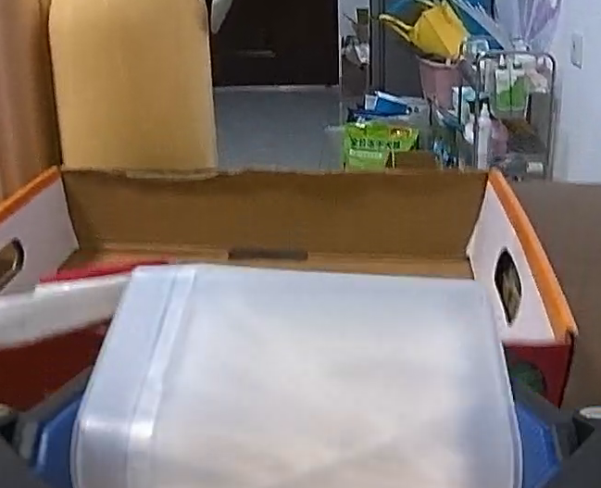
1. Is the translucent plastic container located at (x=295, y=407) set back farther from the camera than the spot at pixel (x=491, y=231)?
no
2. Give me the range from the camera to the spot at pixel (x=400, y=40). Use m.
2.96 meters
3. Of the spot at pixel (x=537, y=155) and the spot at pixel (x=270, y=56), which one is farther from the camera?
the spot at pixel (x=270, y=56)
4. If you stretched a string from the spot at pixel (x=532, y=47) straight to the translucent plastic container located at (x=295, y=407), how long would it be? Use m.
2.37 meters
